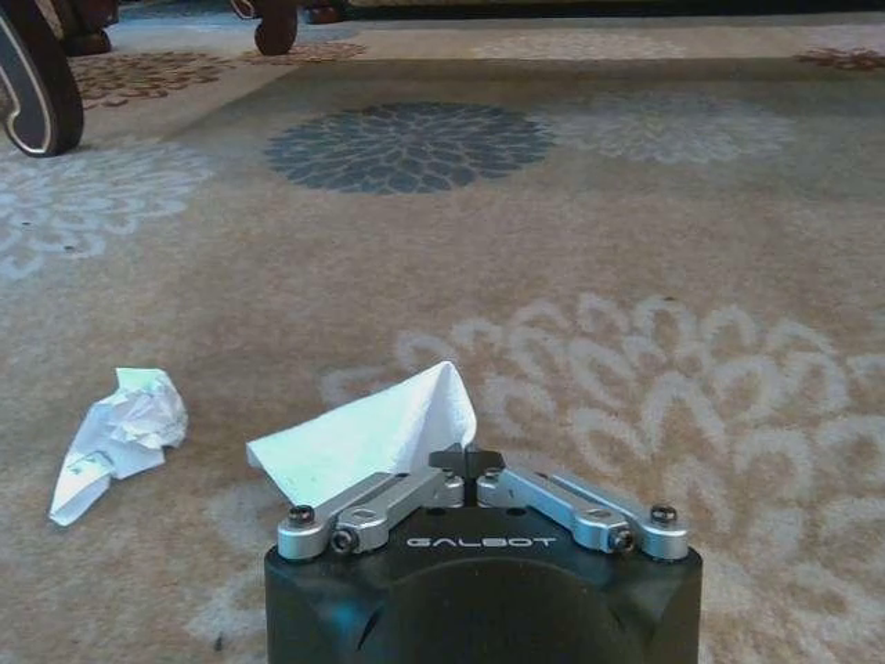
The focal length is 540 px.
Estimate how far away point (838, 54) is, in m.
1.001
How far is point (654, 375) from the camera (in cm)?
32.4
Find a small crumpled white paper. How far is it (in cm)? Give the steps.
Location: (116, 433)
Opposite edges: (80, 426), (143, 471)
Size in the image = √((143 - 80)² + (471 - 426)²) = 77 px
Actual size ≈ 4.0 cm
Depth = focal length × actual size / size in the image = 540 × 4.0 / 77 = 28.1 cm
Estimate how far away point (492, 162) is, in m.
0.624
